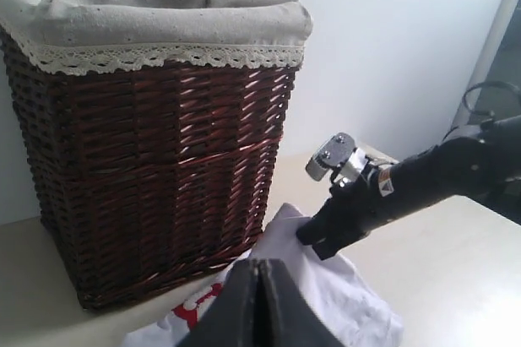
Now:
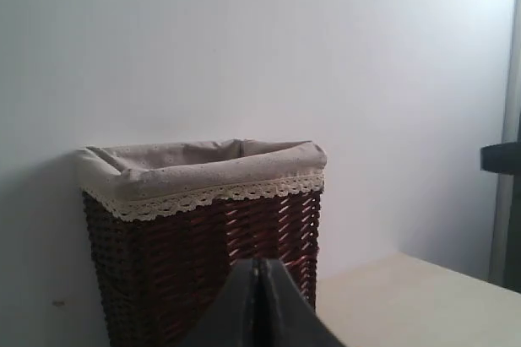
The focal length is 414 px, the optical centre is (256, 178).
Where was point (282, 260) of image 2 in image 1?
[241, 143]
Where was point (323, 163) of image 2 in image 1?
[307, 33]
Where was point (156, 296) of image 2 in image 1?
[87, 169]
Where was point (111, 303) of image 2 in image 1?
[37, 164]
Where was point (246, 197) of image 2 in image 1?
[208, 63]
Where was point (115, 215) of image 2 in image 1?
[32, 62]
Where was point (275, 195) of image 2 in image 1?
[244, 65]
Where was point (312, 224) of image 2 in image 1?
[280, 105]
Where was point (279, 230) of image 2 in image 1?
[243, 109]
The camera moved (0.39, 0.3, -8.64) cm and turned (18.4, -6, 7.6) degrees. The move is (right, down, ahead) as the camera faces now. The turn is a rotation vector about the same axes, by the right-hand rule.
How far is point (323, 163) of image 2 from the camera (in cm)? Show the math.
In image 1: (307, 33)
Lens distortion: small
With the camera's turn undone = (307, 33) rotated by (-18.4, 6, -7.6) degrees = (337, 162)
Shift in x = 337 − 323 = 14 px
Pixels from centre = 337 − 256 = 81 px
Depth = (focal length × move right − pixels from centre × move ahead) ÷ shift = (414 × 0.39 − 81 × (-8.64)) ÷ 14 = (161.46 − (-699.84)) ÷ 14 = 861.3 ÷ 14 = 61.5 cm
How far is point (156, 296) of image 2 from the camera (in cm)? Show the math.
In image 1: (87, 169)
Lens distortion: small
With the camera's turn undone = (87, 169) rotated by (-18.4, 6, -7.6) degrees = (138, 324)
Shift in y = 324 − 296 = 28 px
Pixels from centre = 324 − 178 = 146 px
Depth = (focal length × move down − pixels from centre × move ahead) ÷ shift = (414 × 0.3 − 146 × (-8.64)) ÷ 28 = (124.2 − (-1261.44)) ÷ 28 = 1385.64 ÷ 28 = 49.5 cm
